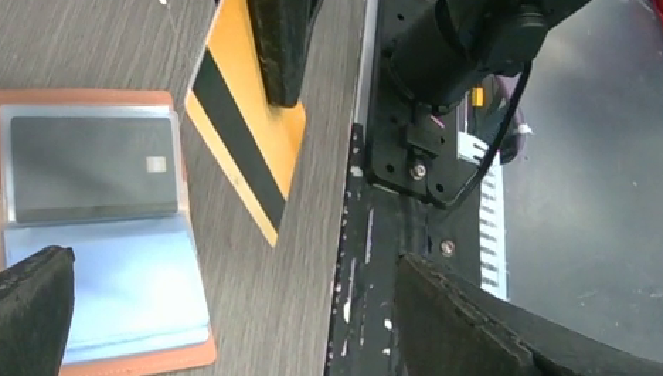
Of pixel [50, 129] and pixel [561, 131], the more distant from the viewpoint is pixel [561, 131].
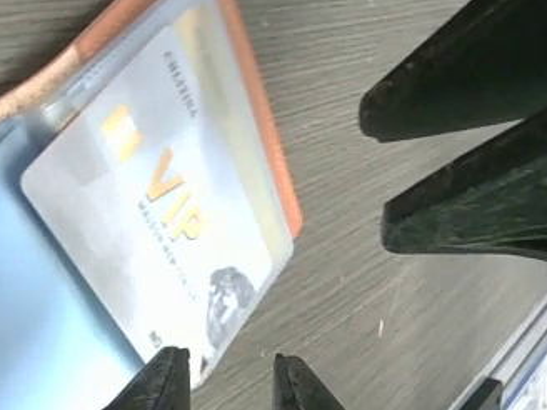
Of pixel [244, 132] and pixel [364, 20], the more distant from the viewpoint is pixel [364, 20].
